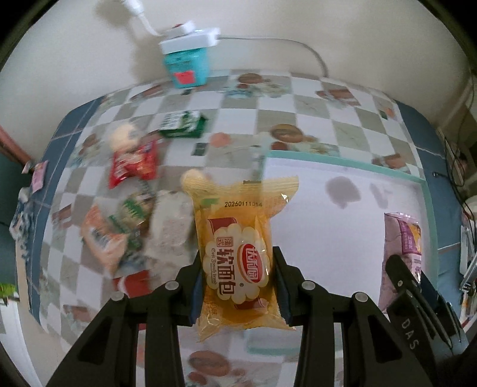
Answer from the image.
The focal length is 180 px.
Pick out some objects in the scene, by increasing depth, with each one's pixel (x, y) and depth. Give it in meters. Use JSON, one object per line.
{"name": "red snack package", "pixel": [136, 285], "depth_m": 0.174}
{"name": "orange snack package", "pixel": [108, 247], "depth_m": 0.183}
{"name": "white snack package", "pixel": [171, 221], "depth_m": 0.201}
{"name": "green snack package", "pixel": [131, 218], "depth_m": 0.208}
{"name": "red snack package", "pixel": [142, 163], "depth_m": 0.226}
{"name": "green box", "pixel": [185, 123], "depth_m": 0.249}
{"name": "teal box", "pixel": [189, 68], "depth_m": 0.274}

